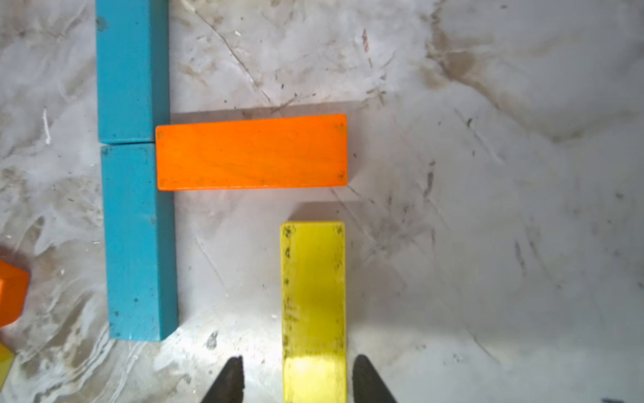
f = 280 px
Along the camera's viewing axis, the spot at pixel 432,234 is 13.3 centimeters out.
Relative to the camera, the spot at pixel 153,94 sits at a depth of 12.8 centimeters.
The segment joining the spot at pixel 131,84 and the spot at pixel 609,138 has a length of 21.1 centimeters.
